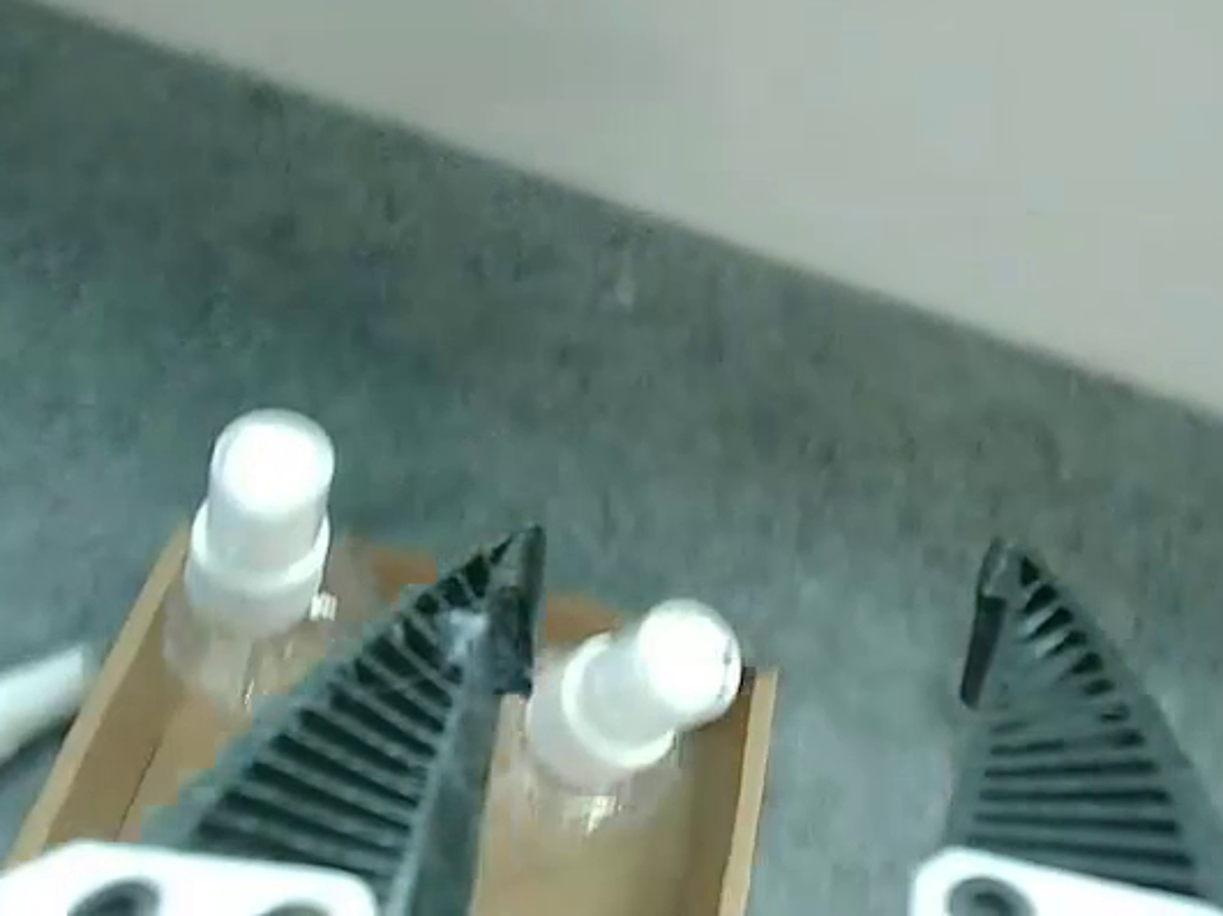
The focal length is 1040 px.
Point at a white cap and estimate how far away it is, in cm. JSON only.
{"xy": [612, 707], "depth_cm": 16.7}
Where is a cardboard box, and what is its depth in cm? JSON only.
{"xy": [137, 741], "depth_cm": 25.5}
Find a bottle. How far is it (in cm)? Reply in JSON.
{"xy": [268, 591], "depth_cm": 17.8}
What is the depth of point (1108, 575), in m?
0.336
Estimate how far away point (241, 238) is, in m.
0.353
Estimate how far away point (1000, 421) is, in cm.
36.0
